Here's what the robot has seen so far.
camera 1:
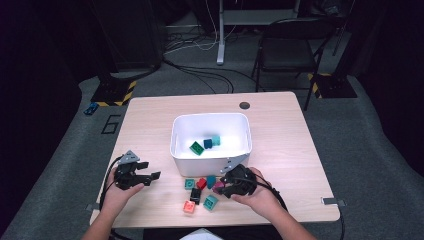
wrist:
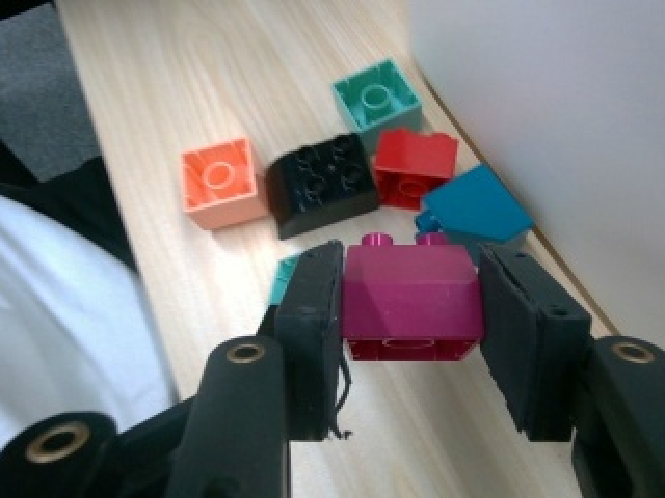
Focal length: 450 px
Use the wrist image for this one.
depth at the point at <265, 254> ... 20.7 cm
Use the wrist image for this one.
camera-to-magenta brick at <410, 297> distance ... 10.0 cm
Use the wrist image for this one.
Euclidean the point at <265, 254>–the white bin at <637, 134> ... 15.0 cm
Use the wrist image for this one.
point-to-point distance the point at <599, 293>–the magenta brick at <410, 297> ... 10.0 cm
